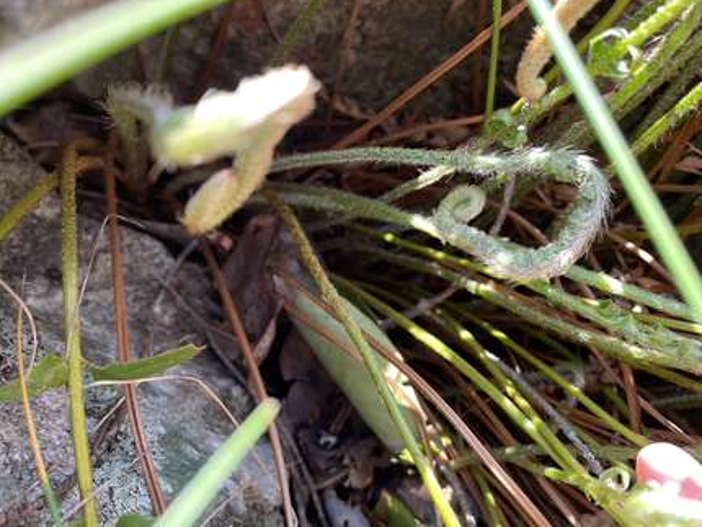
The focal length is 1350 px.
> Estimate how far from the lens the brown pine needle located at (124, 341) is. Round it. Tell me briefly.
Close to 0.20 m.
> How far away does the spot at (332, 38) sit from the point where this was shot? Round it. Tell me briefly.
Somewhere near 0.24 m.
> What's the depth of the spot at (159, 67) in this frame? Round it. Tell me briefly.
0.23 m from the camera.
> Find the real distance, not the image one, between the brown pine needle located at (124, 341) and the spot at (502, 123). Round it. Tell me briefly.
Best guess: 0.06 m.
